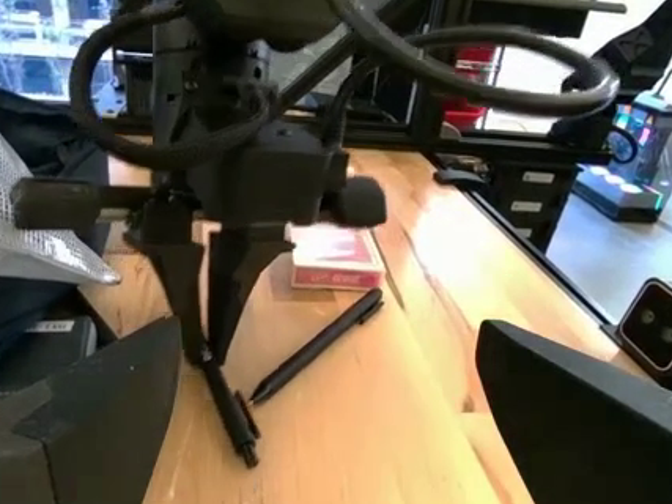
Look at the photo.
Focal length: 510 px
- point x=76, y=463 depth (from camera): 6 centimetres
- real distance point x=41, y=13 to point x=361, y=273: 325 centimetres
- further back: point x=73, y=246 or point x=532, y=175: Point x=532, y=175
- distance point x=532, y=175 to point x=73, y=246: 65 centimetres
